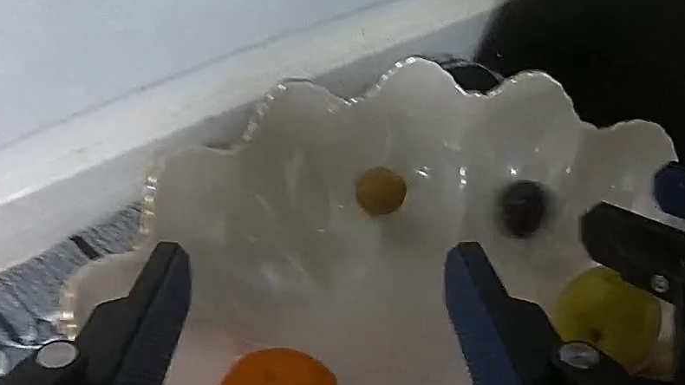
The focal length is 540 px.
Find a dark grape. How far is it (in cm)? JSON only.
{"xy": [523, 208], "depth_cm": 23.3}
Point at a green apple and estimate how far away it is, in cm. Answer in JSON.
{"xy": [607, 311], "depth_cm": 17.7}
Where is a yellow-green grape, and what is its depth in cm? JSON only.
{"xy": [381, 192], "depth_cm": 24.6}
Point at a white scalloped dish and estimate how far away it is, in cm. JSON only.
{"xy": [288, 133], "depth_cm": 23.3}
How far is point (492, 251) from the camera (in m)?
0.241
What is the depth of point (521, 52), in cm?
29.8
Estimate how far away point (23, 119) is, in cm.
22.4
